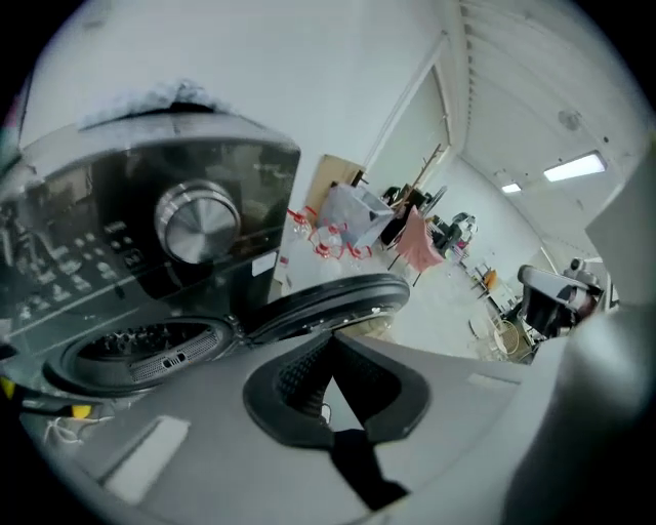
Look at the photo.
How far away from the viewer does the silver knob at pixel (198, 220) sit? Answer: about 9cm
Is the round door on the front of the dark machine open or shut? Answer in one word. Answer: Open
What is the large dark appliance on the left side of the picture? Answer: It is a front-loading laundry machine, such as a washer or dryer.
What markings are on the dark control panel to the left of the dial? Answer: It has rows of small, pale printed labels or symbols.
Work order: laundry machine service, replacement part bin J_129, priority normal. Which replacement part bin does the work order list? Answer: Bin J_129
